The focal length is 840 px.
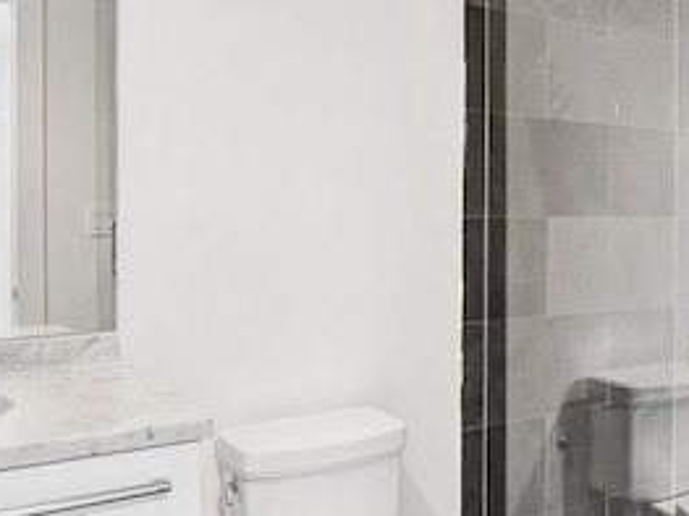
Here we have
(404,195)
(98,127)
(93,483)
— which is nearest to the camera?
(93,483)

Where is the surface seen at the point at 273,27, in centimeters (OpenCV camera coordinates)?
(-17, -56, 201)

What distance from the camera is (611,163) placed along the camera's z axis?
212 cm

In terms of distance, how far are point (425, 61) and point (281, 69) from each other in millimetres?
444

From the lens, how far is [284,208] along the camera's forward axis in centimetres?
206

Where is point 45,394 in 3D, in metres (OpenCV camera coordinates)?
(-0.54, 0.24, 1.55)

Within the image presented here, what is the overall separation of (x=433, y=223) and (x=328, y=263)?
0.34m

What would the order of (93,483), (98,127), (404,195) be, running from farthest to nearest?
1. (404,195)
2. (98,127)
3. (93,483)

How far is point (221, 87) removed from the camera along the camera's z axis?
195 cm

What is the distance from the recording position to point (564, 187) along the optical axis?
222 centimetres

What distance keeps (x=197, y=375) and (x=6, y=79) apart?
2.55ft

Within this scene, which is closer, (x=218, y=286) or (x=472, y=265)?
(x=218, y=286)

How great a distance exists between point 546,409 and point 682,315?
502 mm

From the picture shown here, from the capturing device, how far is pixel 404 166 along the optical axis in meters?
2.23

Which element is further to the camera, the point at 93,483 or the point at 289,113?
the point at 289,113

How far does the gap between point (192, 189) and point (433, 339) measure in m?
0.80

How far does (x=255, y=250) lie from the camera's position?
79.6 inches

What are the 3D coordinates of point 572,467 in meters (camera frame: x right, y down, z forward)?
(0.62, 0.57, 2.27)

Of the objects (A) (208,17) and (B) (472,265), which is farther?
(B) (472,265)

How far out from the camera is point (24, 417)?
1378 mm

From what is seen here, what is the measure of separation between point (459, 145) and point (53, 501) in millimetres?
1473

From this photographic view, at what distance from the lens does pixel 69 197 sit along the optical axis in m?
1.86

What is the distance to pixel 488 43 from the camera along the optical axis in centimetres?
235
